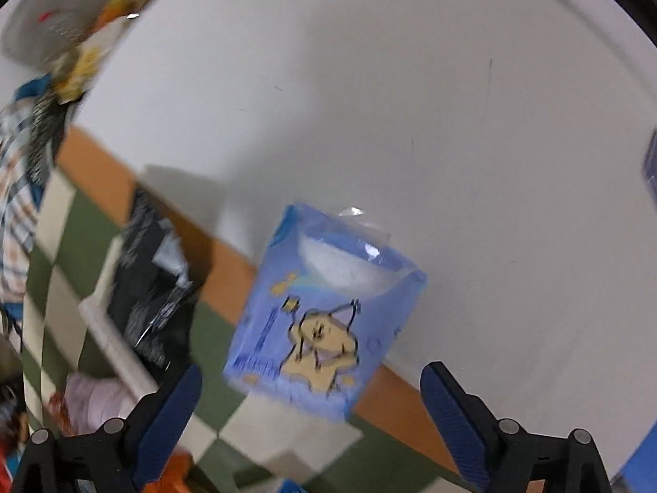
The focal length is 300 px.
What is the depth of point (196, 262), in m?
0.223
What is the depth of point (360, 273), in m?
0.167
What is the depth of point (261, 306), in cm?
16.9
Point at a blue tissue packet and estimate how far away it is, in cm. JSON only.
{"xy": [332, 298], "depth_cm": 16.7}
